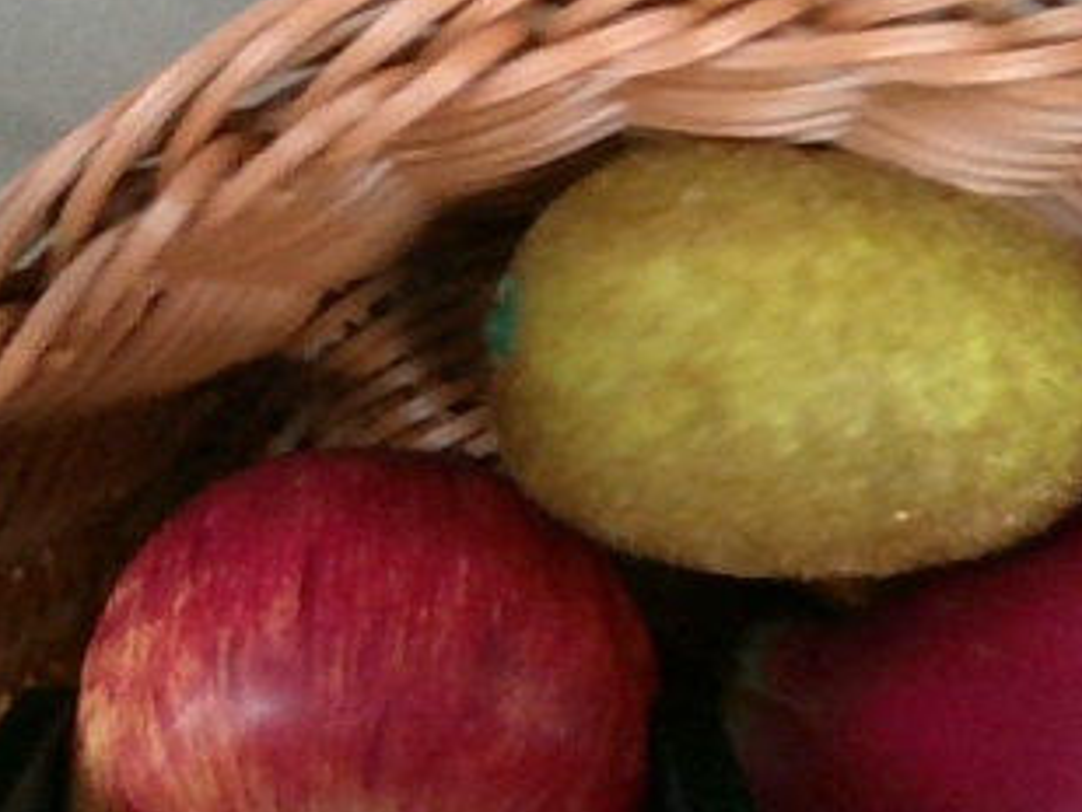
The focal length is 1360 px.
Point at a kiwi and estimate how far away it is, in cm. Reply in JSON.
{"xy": [786, 365], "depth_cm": 12.8}
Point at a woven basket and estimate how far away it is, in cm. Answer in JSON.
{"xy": [250, 264], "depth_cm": 14.4}
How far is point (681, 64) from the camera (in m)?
0.125
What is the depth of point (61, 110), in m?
0.191
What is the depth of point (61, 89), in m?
0.190
